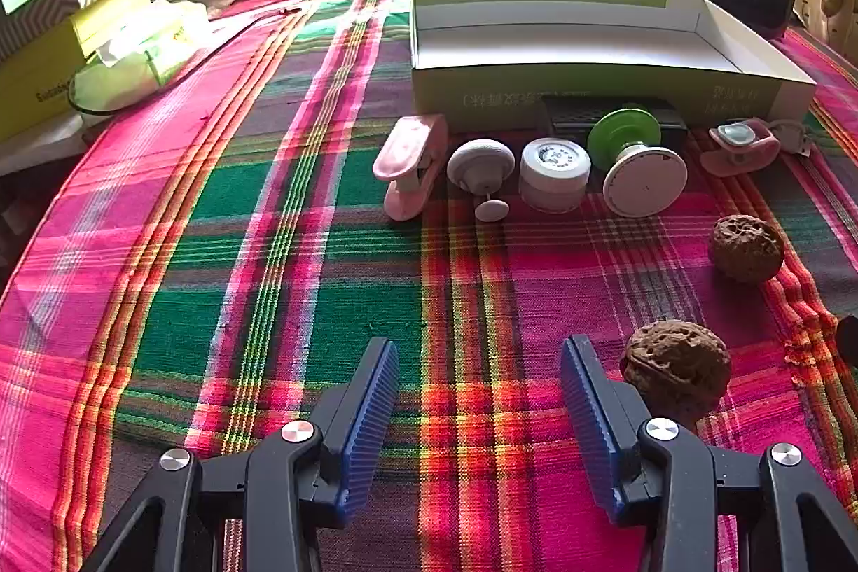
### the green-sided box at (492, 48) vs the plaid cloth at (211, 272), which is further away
the green-sided box

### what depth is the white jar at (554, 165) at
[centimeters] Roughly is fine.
16 cm

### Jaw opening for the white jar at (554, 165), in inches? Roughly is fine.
1 in

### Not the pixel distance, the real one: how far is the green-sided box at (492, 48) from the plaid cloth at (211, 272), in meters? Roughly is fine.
0.22 m

